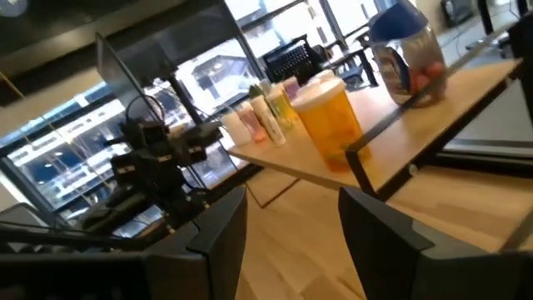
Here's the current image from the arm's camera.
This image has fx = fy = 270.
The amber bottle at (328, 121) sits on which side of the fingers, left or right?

Going by the photo, right.

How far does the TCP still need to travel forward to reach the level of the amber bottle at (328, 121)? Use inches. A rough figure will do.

Roughly 4 in.

